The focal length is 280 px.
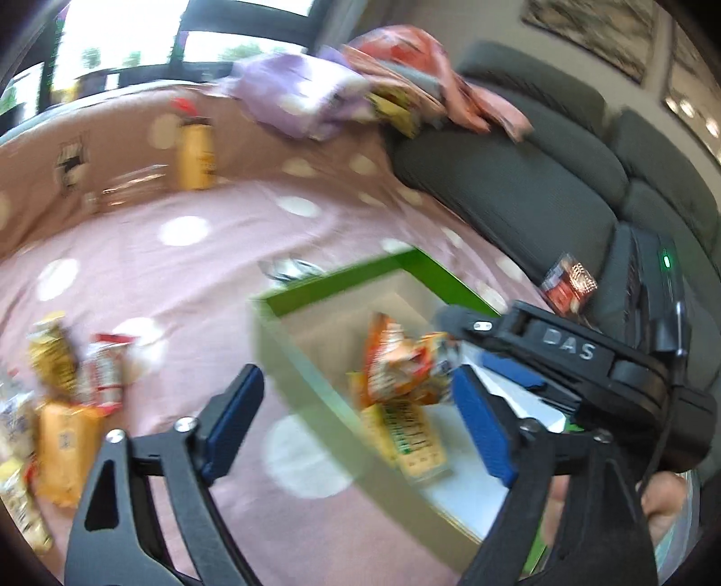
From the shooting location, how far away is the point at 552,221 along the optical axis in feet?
1.85

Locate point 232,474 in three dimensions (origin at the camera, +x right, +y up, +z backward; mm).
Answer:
(-92, -128, -151)

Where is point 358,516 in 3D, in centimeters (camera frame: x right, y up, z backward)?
(-0.2, -16.0, -15.4)

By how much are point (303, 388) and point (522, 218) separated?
66.4 cm

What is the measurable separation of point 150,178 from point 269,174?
0.25 metres

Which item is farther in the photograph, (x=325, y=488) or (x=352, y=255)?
(x=352, y=255)

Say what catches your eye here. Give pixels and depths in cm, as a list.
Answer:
- bags [397, 361]: 18.0 cm

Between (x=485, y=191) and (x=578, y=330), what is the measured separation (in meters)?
0.66

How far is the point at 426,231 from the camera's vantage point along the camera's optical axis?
0.55 meters

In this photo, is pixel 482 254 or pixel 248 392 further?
pixel 482 254

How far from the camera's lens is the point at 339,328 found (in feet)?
0.93

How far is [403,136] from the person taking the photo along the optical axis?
0.74 meters

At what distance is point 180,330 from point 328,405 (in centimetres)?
17.1

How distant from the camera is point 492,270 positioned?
0.55m

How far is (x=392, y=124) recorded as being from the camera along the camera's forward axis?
0.70 m

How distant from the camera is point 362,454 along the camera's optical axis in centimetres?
14.0

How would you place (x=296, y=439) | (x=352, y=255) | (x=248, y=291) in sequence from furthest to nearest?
(x=352, y=255) > (x=248, y=291) > (x=296, y=439)

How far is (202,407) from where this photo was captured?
0.18 m
